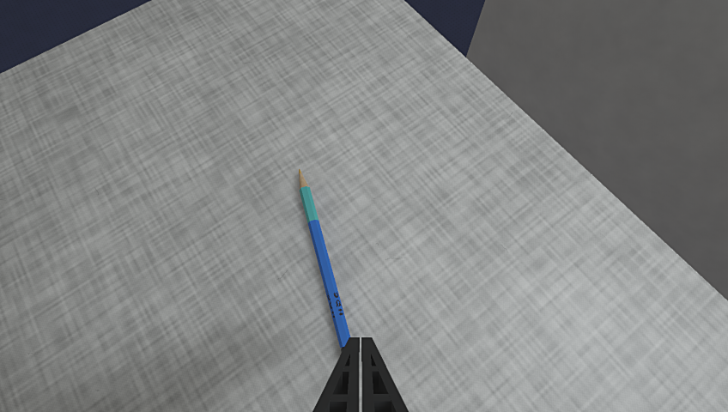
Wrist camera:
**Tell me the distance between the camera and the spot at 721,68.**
420 millimetres

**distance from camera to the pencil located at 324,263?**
214 millimetres

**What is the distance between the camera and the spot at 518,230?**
226 millimetres

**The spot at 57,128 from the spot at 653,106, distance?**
693 millimetres

